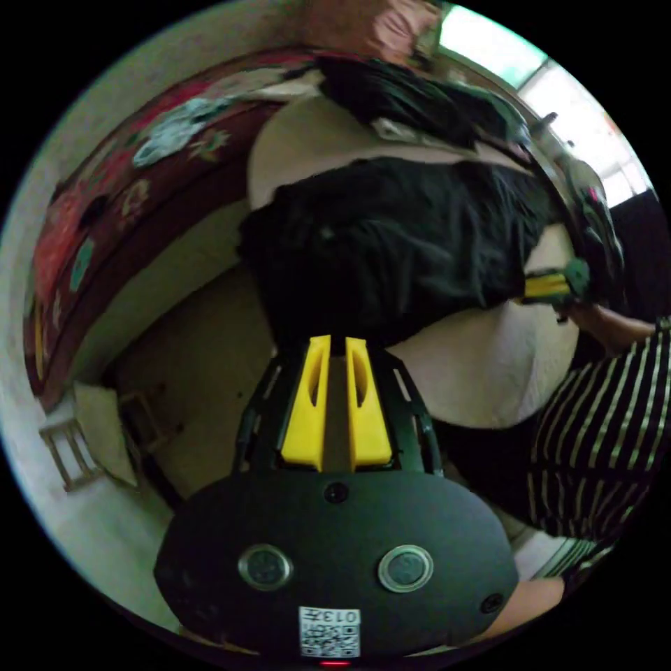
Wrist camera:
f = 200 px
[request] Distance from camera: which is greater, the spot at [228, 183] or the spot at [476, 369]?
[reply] the spot at [228, 183]
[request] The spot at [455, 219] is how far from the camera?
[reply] approx. 9.9in
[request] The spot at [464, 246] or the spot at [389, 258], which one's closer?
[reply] the spot at [389, 258]
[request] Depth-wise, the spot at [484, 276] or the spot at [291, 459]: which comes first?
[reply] the spot at [291, 459]
